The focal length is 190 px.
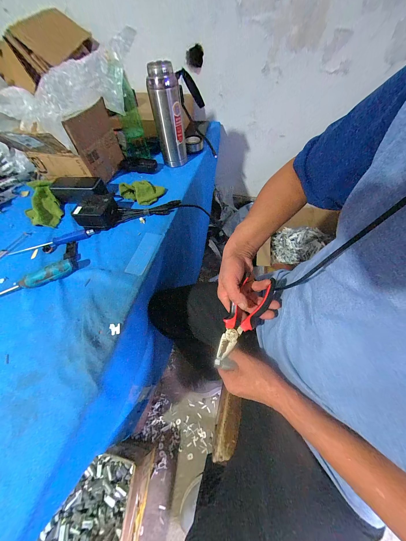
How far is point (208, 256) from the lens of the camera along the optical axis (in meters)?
0.964

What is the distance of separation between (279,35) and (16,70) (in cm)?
76.6

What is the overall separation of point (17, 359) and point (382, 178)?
55.7 cm

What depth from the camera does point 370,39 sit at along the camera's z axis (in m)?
0.522

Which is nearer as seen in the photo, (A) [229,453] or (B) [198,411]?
(A) [229,453]

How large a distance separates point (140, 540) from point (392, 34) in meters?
1.649

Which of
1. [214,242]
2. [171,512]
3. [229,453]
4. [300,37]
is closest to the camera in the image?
[229,453]

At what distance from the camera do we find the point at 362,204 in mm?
214

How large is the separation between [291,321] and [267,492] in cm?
33.8

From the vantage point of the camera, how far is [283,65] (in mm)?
589

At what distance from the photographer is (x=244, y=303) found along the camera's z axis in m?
0.313

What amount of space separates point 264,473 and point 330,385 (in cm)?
29.3

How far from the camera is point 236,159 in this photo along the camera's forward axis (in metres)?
0.808

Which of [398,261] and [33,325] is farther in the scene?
[33,325]

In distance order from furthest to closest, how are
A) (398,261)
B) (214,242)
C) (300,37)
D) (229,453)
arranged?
1. (214,242)
2. (300,37)
3. (229,453)
4. (398,261)

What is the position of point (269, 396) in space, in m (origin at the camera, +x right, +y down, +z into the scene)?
(0.099, 0.188, 0.280)

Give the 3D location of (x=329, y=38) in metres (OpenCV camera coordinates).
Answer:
(0.363, -0.666, 0.538)

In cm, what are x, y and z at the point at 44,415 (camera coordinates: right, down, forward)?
(-22.2, 20.3, 26.2)

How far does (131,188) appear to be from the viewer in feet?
1.673

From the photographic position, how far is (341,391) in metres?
0.232

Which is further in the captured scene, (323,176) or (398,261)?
(323,176)

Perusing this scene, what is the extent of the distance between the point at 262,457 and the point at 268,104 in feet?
3.406

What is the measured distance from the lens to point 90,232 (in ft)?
1.448
